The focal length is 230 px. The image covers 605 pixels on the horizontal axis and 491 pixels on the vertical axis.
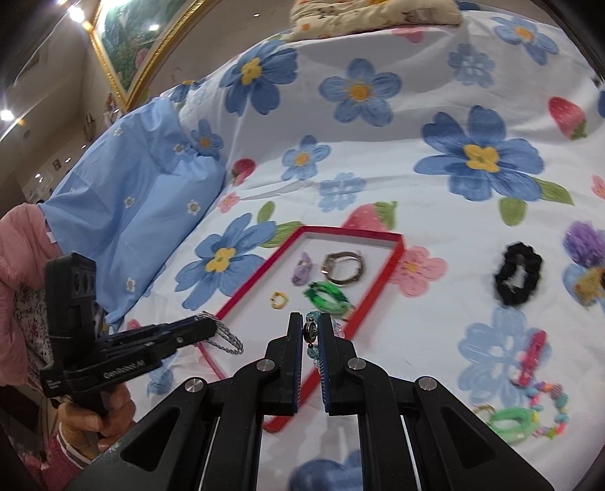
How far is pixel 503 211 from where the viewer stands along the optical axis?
0.249 m

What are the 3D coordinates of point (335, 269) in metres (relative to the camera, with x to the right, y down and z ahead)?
(0.043, 0.016, 0.350)

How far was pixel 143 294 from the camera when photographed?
560 mm

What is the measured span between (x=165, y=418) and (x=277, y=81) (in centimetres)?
63.7

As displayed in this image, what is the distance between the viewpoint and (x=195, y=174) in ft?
2.263

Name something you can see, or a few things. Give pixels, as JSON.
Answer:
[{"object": "beaded bracelet", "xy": [312, 332]}, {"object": "pink clip", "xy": [533, 355]}, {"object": "green hair clip", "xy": [511, 421]}, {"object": "black scrunchie", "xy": [518, 278]}]

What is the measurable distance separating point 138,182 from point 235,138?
430mm

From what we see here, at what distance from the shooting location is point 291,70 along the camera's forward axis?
0.422 m

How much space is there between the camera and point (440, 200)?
1.071ft

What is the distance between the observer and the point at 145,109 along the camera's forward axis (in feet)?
2.203

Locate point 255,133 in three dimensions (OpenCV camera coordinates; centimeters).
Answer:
(-15.0, -36.7, 59.5)

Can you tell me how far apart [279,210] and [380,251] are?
0.291 meters

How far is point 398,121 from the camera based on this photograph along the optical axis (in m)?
0.415

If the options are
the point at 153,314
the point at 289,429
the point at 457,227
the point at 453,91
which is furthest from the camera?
the point at 153,314

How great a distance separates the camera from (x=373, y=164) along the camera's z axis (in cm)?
46.2

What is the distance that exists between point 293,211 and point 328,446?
453 mm

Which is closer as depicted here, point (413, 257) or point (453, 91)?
point (413, 257)

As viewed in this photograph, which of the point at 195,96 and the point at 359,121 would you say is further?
the point at 195,96
